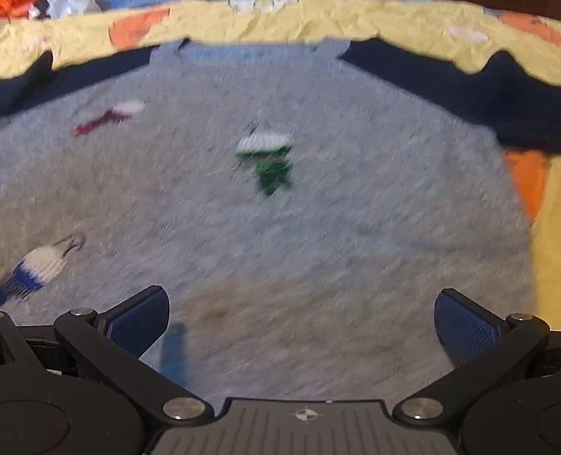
Seen from the camera, the point at (198, 34) lies at a depth of 0.43 metres.
The camera's distance to the point at (125, 1) comes out to 0.76 metres.
Comparing how far the point at (385, 337) and the point at (268, 88) are from the camera, the nearer is the point at (385, 337).
The estimated depth of the point at (141, 349) from the camera is 0.10 metres.
The nearer to the camera, of the point at (326, 193) and the point at (483, 273), is the point at (483, 273).
